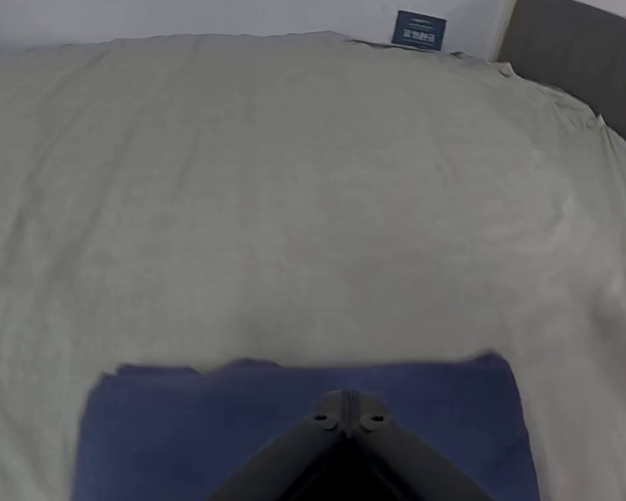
From the viewpoint of this shot, is the surface at 401,278 under 60 centimeters away? Answer: Yep
Say the depth of the surface at 415,225. Answer: It's about 33.7 centimeters away.
Please determine how far apart the surface at 415,225 and the surface at 180,156 are. Answer: roughly 25.5 centimeters
How far does the camera sit from the surface at 180,156? Answer: 37.4 centimeters, roughly.
